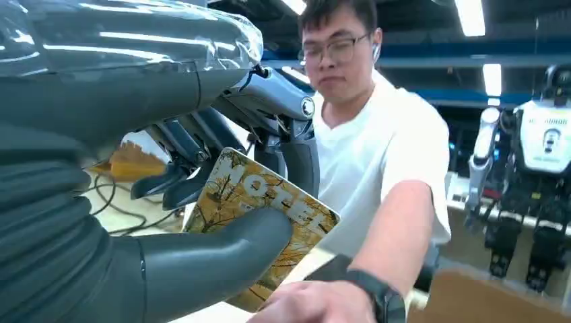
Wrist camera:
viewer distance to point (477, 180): 1.82m.
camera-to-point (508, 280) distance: 1.78m.
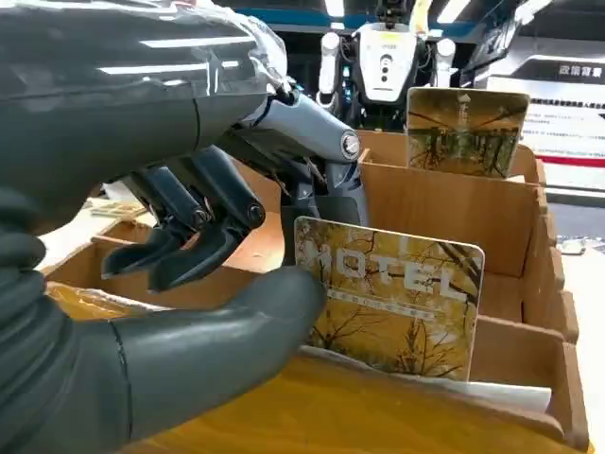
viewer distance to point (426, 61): 2.05m.
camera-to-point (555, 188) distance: 6.96m.
